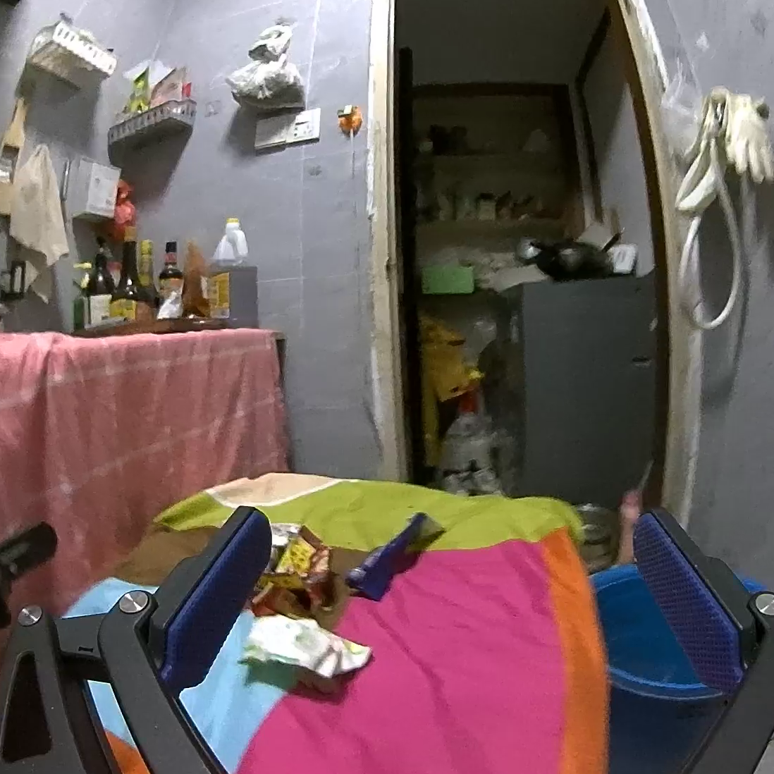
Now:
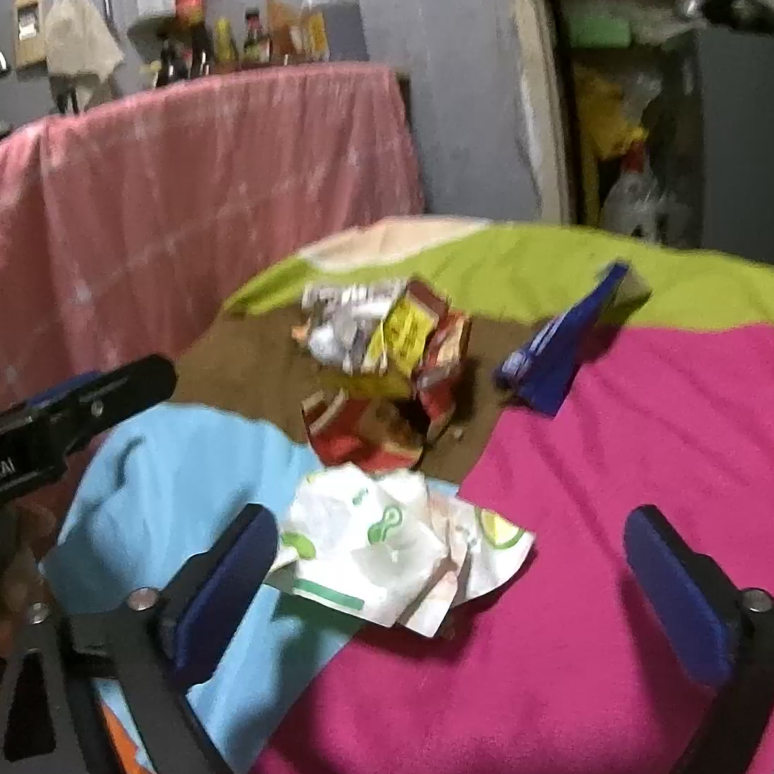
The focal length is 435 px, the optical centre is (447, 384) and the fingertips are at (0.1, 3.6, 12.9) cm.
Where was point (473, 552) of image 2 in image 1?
[342, 651]
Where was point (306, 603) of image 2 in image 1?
[267, 665]
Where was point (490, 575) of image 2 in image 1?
[351, 662]
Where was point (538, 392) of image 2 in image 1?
[370, 588]
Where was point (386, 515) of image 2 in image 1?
[302, 631]
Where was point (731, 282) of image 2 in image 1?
[499, 516]
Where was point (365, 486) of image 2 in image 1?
[289, 621]
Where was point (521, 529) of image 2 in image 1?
[364, 646]
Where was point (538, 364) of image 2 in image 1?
[369, 573]
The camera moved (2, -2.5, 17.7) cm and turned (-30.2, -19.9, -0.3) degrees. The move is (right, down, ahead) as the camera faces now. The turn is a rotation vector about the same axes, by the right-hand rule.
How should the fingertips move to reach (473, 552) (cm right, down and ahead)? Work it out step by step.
In image 1: (342, 651)
Lens distortion: too large to triangulate
Estimated depth ≈ 12.8 cm
Right of the camera ≈ 0.8 cm
Down from the camera ≈ 5.2 cm
From the fingertips = (right, down, depth) - fingertips = (0.8, 5.2, 12.8) - (0.1, 3.6, 12.9) = (0.7, 1.6, -0.1) cm
Is that point where the fingertips would close? maybe
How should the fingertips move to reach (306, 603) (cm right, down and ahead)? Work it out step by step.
In image 1: (267, 665)
Lens distortion: too large to triangulate
Estimated depth ≈ 13.3 cm
Right of the camera ≈ -4.9 cm
Down from the camera ≈ 7.7 cm
From the fingertips = (right, down, depth) - fingertips = (-4.9, 7.7, 13.3) - (0.1, 3.6, 12.9) = (-5.0, 4.1, 0.4) cm
Is that point where the fingertips would close? no
